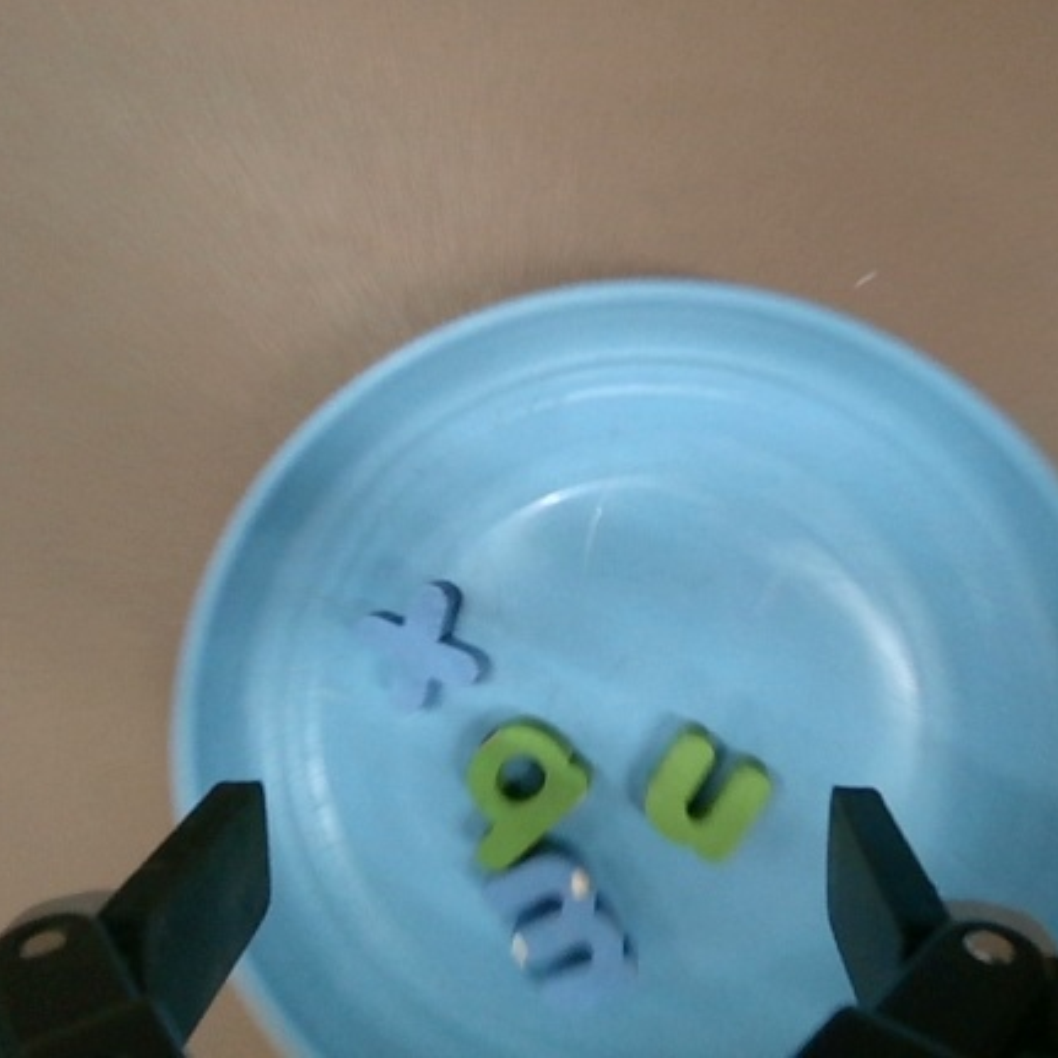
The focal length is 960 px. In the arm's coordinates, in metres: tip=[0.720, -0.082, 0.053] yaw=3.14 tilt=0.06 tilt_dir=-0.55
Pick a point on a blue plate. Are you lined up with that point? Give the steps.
Blue plate: at (845, 519)
Where the gripper would land: (571, 751)
Gap right in the image ≈ 0.059 m
Gap up in the image ≈ 0.051 m
Image right, in the arm's axes = (cos(yaw), sin(yaw)) = (cos(3.14), sin(3.14)) = (-1.000, 0.002)
Image up, in the arm's axes = (-sin(yaw), cos(yaw)) = (-0.002, -1.000)
Move = gap right * image right + gap up * image up = 0.059 * (-1.000, 0.002) + 0.051 * (-0.002, -1.000) = (-0.059, -0.051) m
Target = tip + move = (0.720, -0.082) + (-0.059, -0.051) = (0.661, -0.133) m
Length of the move = sqrt((-0.059)^2 + (-0.051)^2) = 0.078 m
Lined up (within 0.02 m)? 0.078 >= 0.02, so no
